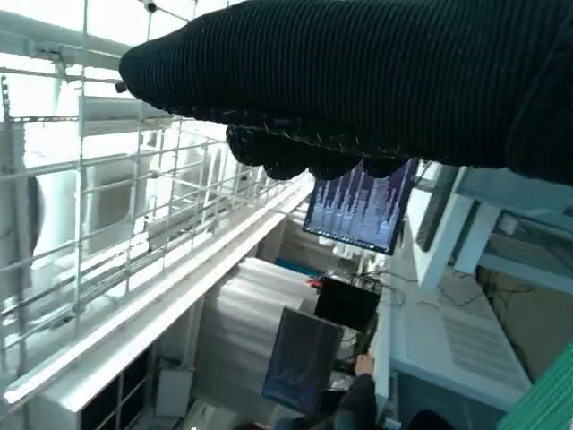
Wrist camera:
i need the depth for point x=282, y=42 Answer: 6.0 centimeters
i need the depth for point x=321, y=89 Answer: 6.1 centimeters
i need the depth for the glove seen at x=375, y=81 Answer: 5.7 centimeters
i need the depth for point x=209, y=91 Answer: 6.9 centimeters
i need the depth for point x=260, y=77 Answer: 6.3 centimeters
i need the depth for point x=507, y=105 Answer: 5.0 centimeters
